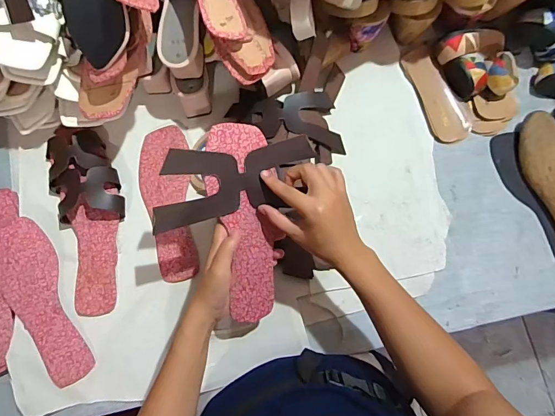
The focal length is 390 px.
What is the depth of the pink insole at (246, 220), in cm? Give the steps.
Endpoints: (226, 122), (260, 319)
True span ≈ 23.8 cm
Apparent span = √((260 − 226)² + (319 − 122)²) = 200 px
Distance = focal length × true span / apparent span = 390 × 23.8 / 200 = 46.4 cm
